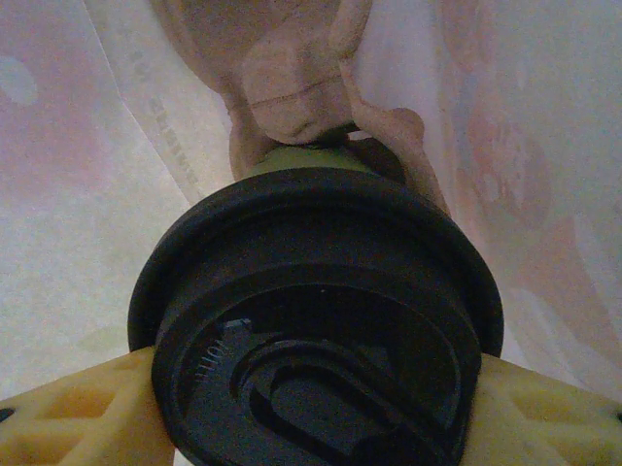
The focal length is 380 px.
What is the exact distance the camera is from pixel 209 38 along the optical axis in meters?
0.157

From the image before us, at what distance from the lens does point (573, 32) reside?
173mm

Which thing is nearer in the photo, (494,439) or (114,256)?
(494,439)

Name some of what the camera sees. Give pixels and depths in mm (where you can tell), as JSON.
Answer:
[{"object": "brown cardboard cup carrier", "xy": [292, 87]}, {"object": "takeout coffee", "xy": [316, 311], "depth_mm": 71}]

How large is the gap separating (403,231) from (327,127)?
0.259ft

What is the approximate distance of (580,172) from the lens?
20.5 cm

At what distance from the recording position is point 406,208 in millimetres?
76

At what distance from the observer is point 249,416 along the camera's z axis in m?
0.079

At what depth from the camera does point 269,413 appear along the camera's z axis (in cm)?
7.8

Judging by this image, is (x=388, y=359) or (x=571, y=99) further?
(x=571, y=99)

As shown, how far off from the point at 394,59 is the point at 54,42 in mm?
156

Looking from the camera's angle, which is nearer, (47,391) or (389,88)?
(47,391)

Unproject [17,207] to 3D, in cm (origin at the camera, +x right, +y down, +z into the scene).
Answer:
(-16.4, -1.4, 21.2)

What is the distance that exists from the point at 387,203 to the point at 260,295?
30mm

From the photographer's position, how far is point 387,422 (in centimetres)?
7.9

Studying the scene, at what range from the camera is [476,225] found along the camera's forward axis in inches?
8.62

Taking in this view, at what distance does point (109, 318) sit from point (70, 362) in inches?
2.06

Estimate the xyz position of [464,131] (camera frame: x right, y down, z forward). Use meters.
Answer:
(0.079, -0.052, 0.194)
